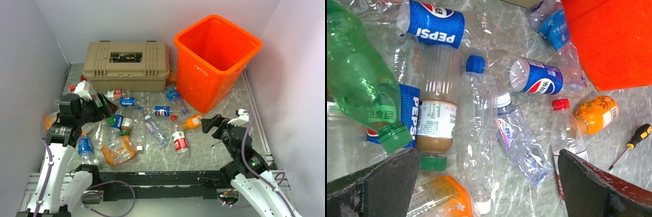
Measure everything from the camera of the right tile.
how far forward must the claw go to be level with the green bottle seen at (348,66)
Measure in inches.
4 inches

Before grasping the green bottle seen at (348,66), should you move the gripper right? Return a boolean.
False

